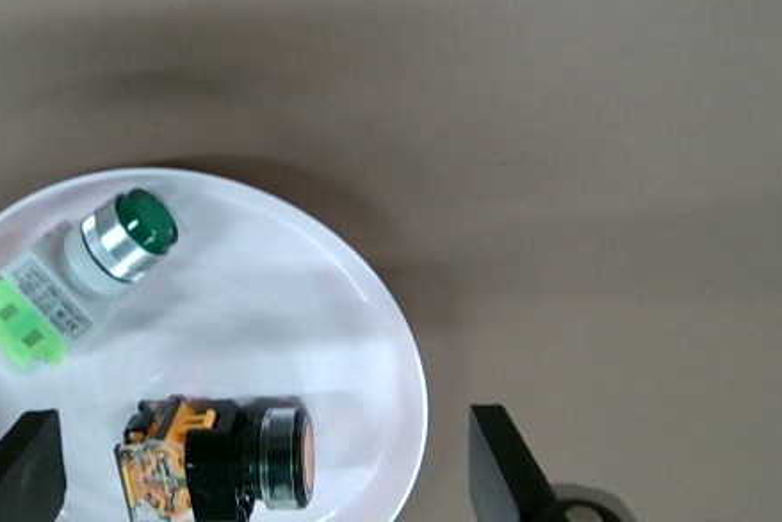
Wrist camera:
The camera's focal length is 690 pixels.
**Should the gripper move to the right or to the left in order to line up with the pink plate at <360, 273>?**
right

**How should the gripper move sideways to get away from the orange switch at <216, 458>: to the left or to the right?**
right

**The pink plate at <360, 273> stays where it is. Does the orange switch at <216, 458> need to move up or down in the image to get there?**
up

